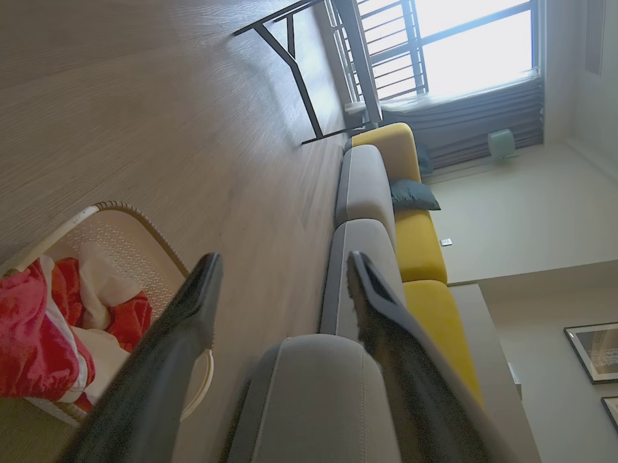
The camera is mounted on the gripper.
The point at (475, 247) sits 269.8 cm from the camera.
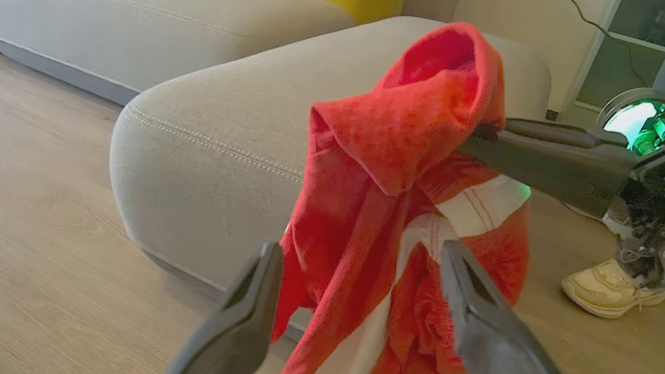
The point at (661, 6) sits 115.2 cm from the camera.
